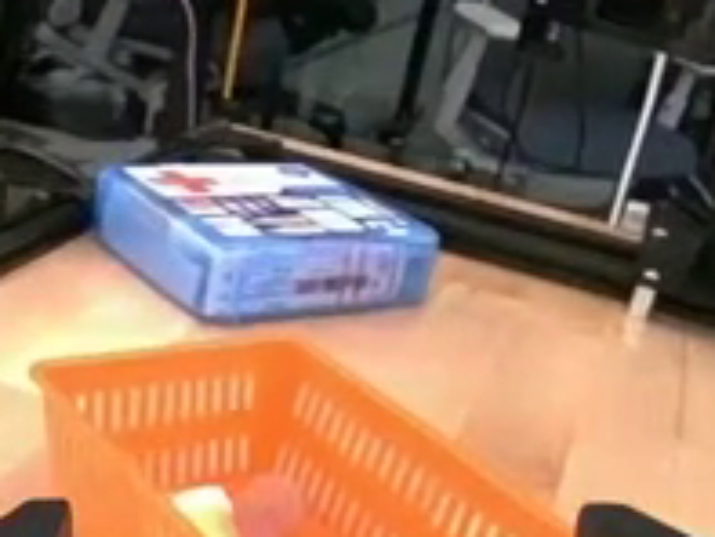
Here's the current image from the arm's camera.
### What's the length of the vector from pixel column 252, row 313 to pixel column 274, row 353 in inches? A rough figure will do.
7

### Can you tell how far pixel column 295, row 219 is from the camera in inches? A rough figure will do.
27

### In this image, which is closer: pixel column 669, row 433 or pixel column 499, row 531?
pixel column 499, row 531

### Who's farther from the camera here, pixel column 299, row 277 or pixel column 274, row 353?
pixel column 299, row 277

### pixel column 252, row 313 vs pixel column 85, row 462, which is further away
pixel column 252, row 313

